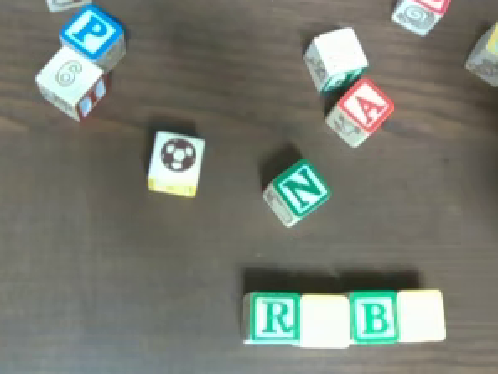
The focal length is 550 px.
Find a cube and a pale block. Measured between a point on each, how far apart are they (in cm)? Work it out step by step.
Cube: at (173, 175), depth ≈ 32.6 cm
Pale block: at (326, 309), depth ≈ 32.2 cm
Difference across the image ≈ 12.0 cm
Depth difference = 32.6 − 32.2 = 0.4 cm
Total distance = √(difference across the image² + depth difference²) = √(12.0² + 0.4²) = 12.0 cm
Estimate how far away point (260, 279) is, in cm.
35.0
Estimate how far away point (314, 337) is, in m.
0.317
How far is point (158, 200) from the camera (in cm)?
35.2
